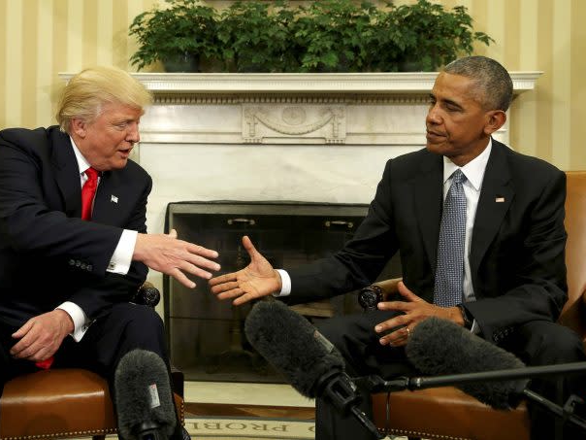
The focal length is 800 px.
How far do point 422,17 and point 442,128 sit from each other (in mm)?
1848

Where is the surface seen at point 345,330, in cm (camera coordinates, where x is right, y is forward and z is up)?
(16, 243, -34)

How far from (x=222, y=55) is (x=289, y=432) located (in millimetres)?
2134

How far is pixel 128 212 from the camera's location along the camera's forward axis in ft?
8.44

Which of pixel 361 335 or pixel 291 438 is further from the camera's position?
pixel 291 438

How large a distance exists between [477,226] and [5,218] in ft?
4.73

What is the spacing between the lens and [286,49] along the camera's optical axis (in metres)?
4.40

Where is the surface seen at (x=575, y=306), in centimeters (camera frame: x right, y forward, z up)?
(96, 274, -29)

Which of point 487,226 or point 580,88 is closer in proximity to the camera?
point 487,226

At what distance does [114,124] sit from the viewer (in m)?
2.52

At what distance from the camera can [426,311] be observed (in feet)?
7.42

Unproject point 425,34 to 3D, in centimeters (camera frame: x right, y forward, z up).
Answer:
(72, 433, 100)

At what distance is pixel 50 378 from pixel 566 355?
141 cm

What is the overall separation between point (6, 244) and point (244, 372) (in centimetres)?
221

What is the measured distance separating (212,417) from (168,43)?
2.01 metres

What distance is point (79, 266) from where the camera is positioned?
91.0 inches

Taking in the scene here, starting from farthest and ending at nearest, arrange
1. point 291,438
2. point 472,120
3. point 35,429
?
point 291,438, point 472,120, point 35,429

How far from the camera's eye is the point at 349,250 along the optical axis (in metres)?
2.71

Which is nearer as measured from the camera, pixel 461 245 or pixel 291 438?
pixel 461 245

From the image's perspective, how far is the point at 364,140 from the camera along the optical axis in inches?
178

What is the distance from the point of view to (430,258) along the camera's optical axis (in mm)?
2567

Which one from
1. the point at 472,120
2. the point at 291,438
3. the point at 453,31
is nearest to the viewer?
the point at 472,120

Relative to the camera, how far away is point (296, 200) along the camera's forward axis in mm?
4565
